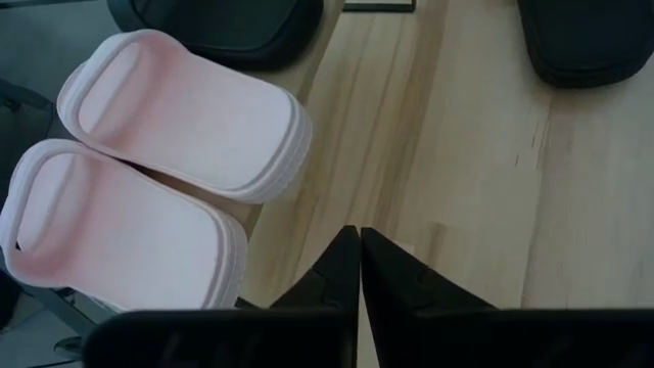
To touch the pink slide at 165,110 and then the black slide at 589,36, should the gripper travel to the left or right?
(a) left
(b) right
b
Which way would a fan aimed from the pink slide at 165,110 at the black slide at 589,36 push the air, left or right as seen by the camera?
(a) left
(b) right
b
